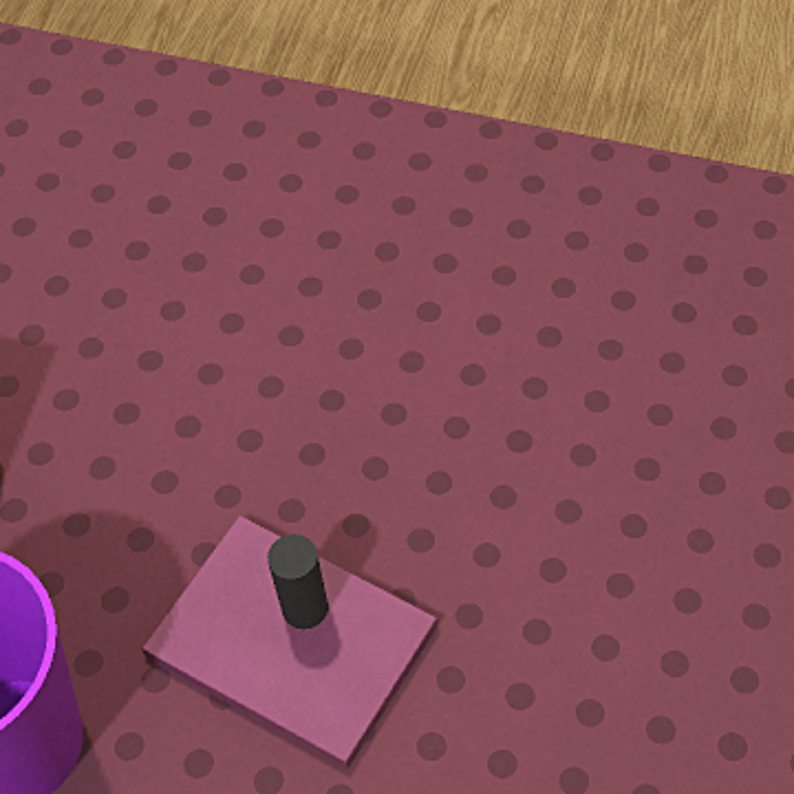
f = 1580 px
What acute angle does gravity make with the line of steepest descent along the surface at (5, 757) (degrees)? 7 degrees
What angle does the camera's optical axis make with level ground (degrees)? 58 degrees
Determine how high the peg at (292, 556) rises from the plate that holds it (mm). 48mm
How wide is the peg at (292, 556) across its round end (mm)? 19mm
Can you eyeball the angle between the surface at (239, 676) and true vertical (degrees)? 90 degrees
